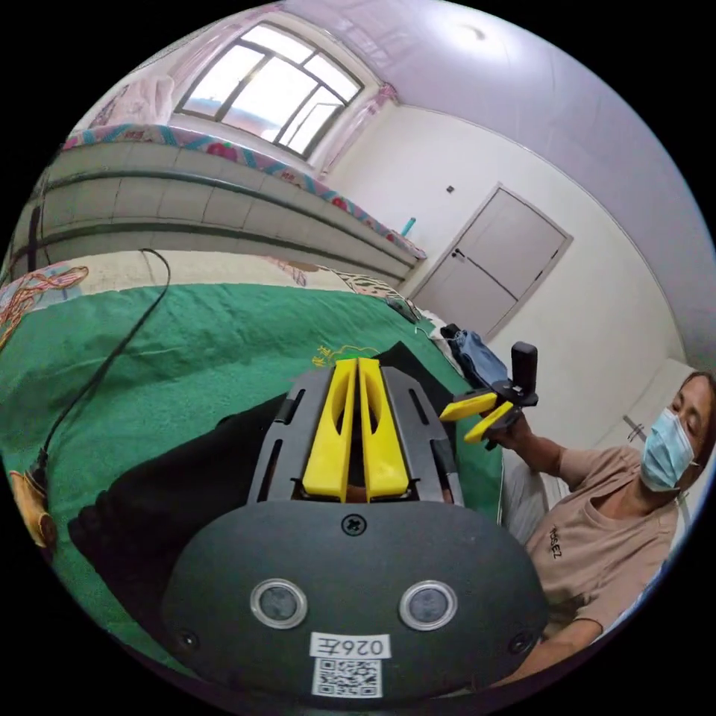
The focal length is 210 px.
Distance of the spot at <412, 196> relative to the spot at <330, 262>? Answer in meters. 2.14 m
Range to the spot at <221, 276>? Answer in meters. 0.44 m
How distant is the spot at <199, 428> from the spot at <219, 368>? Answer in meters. 0.11 m
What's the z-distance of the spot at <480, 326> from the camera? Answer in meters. 2.58 m
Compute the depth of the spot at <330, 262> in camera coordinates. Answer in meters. 1.68 m
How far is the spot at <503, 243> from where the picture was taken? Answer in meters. 2.12 m
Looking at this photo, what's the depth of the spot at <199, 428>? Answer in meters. 0.21 m
